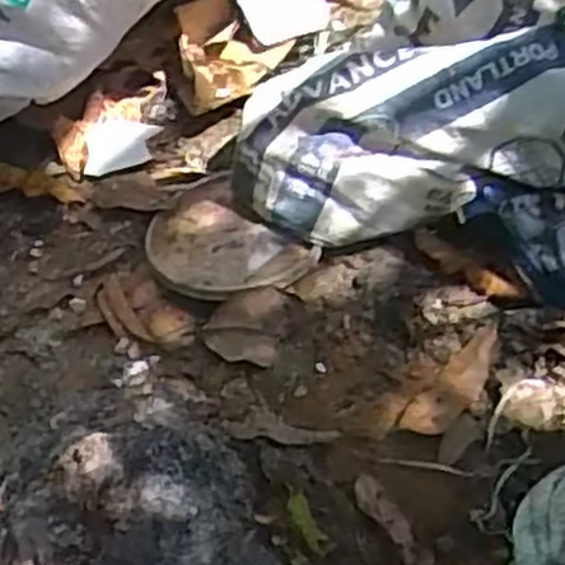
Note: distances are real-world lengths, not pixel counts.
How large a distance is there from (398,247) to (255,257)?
0.378ft

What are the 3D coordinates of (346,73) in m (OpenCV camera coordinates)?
(0.048, -0.163, 0.744)

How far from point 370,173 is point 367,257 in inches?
2.74

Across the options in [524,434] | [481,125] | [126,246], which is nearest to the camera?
[524,434]

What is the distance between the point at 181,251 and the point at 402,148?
198 millimetres

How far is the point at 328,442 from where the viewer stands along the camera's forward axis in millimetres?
654

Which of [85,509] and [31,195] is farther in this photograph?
[31,195]

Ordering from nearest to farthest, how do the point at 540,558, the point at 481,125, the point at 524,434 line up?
the point at 540,558 → the point at 524,434 → the point at 481,125

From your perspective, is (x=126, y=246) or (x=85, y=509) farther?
(x=126, y=246)

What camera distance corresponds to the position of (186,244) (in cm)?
79.0

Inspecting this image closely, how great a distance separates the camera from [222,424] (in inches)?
26.51

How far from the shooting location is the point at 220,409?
0.682 metres

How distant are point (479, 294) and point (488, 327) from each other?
0.109 feet

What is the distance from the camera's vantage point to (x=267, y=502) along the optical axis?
632mm

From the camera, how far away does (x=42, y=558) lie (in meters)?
0.598

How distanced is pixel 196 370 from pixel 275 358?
2.41 inches

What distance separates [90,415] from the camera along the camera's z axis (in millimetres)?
687

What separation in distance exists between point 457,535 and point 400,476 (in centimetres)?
5.2

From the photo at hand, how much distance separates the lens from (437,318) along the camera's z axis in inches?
28.38

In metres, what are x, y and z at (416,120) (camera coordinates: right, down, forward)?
(0.099, -0.121, 0.724)

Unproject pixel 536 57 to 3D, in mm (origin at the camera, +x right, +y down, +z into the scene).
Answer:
(179, -160, 705)

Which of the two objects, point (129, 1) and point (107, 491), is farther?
point (129, 1)

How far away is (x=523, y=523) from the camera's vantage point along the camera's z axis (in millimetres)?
597
